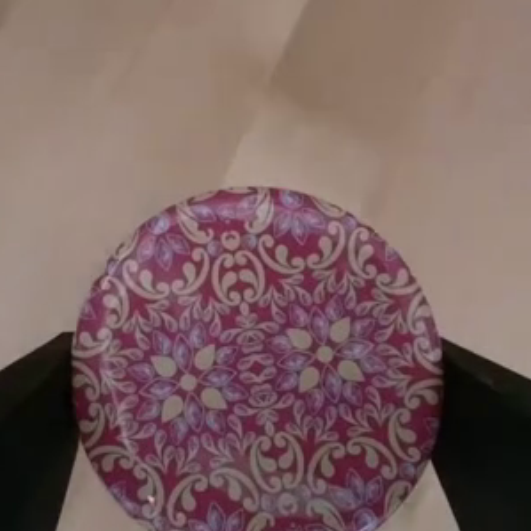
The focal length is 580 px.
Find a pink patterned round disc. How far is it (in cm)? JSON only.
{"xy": [258, 354], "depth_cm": 9.2}
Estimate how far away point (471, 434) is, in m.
0.086
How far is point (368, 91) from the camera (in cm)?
20.4
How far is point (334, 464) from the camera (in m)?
0.089
